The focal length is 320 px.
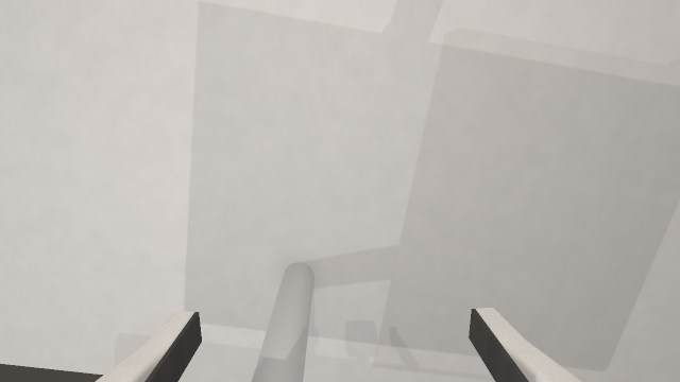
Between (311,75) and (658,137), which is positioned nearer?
(311,75)

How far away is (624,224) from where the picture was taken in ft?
3.035

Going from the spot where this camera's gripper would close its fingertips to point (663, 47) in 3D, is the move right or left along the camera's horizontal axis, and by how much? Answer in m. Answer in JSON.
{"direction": "right", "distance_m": 0.812}

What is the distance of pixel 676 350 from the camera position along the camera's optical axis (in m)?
1.036

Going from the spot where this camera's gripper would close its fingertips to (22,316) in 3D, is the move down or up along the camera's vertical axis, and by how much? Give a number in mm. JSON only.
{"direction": "down", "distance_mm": 321}

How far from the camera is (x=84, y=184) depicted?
86.2 centimetres

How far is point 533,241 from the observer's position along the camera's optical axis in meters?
0.932

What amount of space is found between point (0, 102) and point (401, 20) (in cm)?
101.3

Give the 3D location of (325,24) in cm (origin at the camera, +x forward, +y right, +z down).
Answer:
(78.0, -3.5, -40.1)

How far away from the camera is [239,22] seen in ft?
2.543

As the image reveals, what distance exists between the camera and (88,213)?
0.882m

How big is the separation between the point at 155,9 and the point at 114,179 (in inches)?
17.49

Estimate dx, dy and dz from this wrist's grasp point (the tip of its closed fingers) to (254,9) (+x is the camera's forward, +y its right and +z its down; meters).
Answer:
(0.647, -0.202, -0.483)

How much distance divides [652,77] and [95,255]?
156.6cm

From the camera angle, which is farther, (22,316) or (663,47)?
(22,316)

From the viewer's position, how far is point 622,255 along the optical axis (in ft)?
3.112

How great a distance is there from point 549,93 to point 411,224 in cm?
48.9

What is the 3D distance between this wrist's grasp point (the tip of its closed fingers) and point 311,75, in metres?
0.768

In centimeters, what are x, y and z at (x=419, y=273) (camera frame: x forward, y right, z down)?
(94.8, 23.2, 24.1)

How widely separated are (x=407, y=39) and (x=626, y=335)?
113.0 cm

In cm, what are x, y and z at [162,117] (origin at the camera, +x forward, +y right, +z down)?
(82.4, -45.4, -18.8)

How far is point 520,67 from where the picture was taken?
32.05 inches

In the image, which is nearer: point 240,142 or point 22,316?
point 240,142

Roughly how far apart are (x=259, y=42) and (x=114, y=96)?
0.390 m

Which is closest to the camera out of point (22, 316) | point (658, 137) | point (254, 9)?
point (254, 9)

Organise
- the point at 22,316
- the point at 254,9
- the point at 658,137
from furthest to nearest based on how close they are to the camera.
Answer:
the point at 22,316, the point at 658,137, the point at 254,9

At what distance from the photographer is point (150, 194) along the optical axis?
873mm
